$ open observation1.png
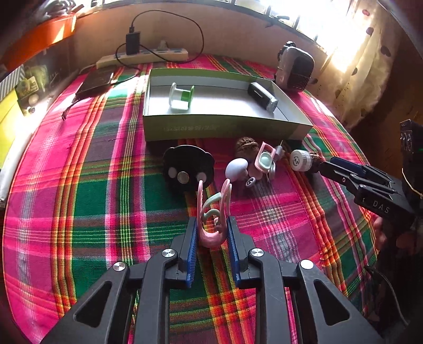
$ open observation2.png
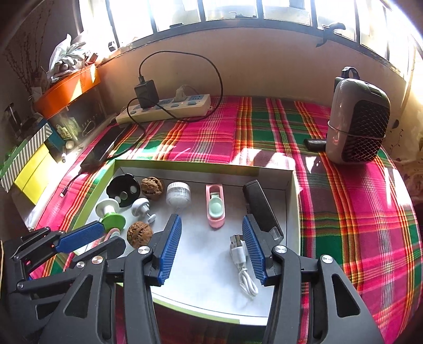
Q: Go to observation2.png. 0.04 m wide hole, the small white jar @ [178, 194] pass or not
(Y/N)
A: Y
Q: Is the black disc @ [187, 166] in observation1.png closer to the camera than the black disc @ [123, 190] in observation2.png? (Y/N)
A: Y
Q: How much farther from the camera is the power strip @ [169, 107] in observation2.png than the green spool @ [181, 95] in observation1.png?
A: 0.147 m
